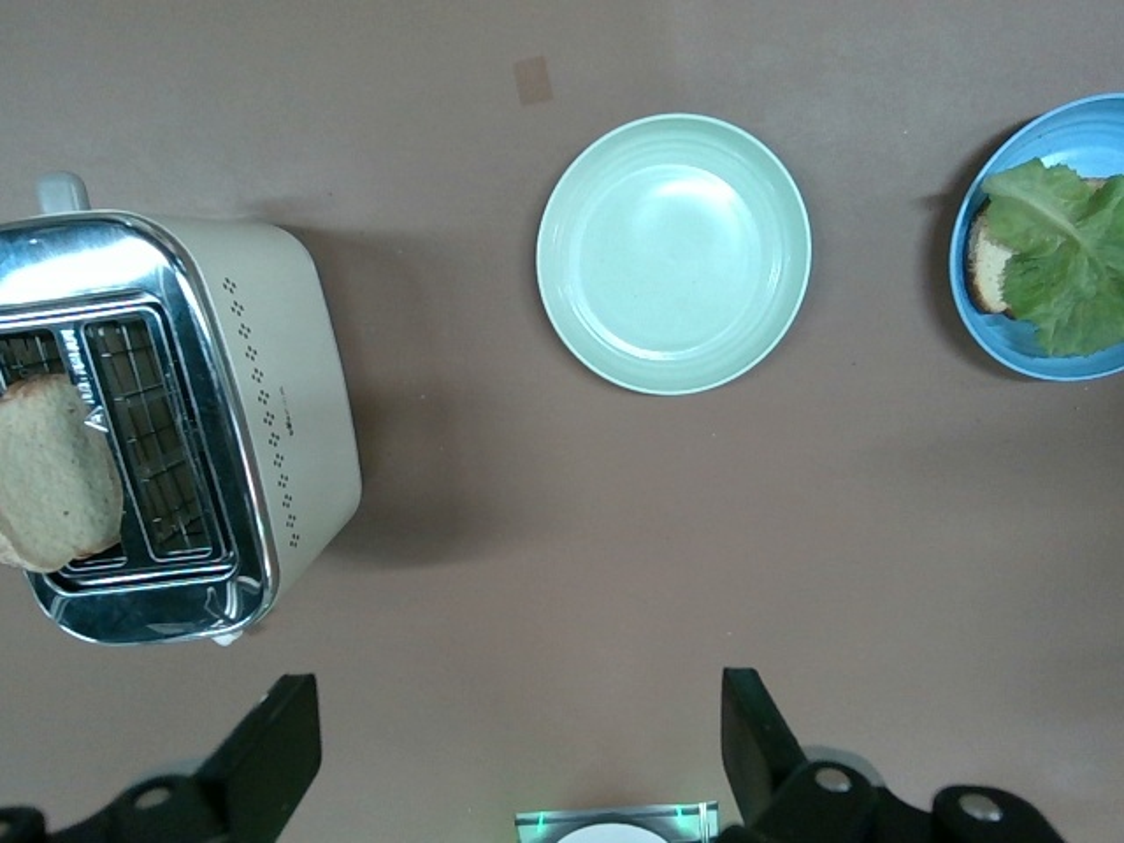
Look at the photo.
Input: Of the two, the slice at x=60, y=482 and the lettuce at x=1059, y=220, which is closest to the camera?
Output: the slice
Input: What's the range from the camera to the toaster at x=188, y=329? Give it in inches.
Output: 14.1in
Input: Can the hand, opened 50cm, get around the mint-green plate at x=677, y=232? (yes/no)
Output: yes
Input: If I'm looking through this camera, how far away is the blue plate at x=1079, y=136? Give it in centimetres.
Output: 48.0cm
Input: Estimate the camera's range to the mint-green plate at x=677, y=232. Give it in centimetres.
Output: 50.3cm
